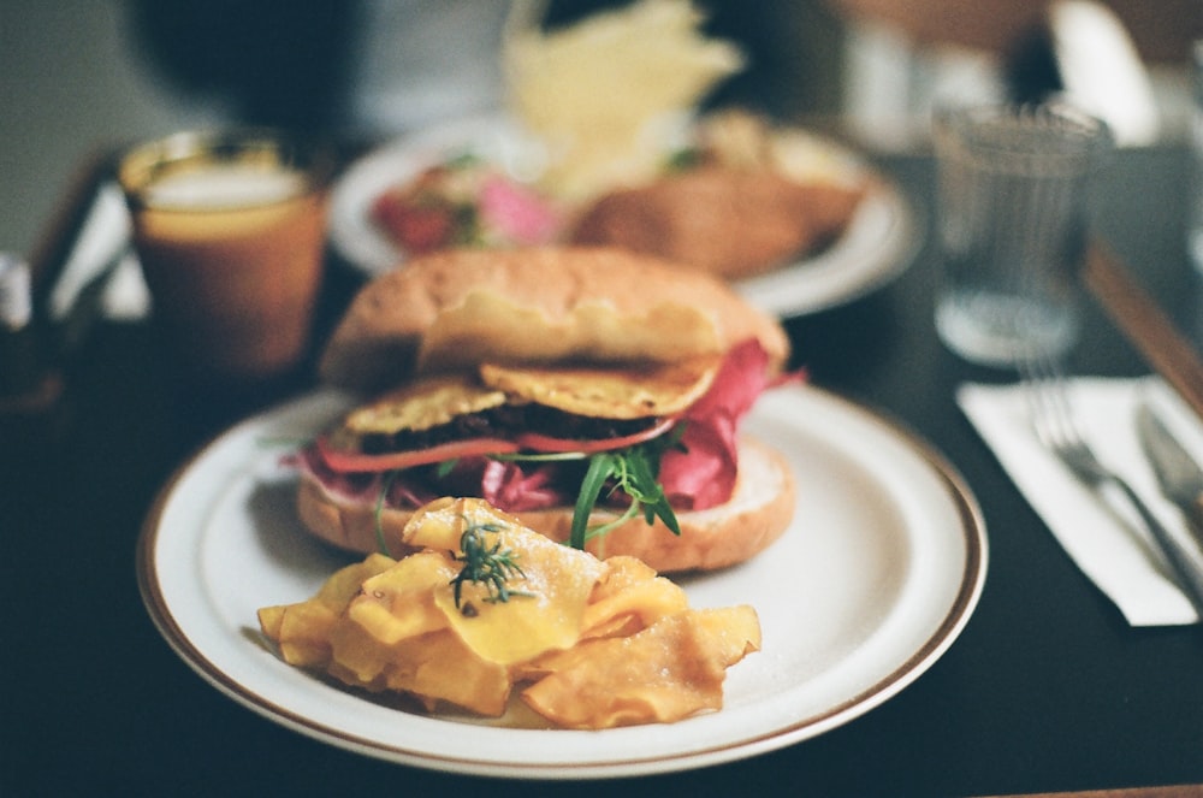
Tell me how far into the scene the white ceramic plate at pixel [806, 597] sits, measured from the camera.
About 19.4 in
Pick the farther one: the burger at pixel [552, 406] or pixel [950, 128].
Pixel [950, 128]
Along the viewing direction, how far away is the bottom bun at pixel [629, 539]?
About 19.4 in
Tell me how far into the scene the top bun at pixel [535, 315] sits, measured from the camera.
About 20.1 in
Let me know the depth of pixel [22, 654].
About 18.4 in
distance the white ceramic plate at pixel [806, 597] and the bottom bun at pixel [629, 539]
About 2.2 in
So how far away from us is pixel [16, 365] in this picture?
About 22.3 in
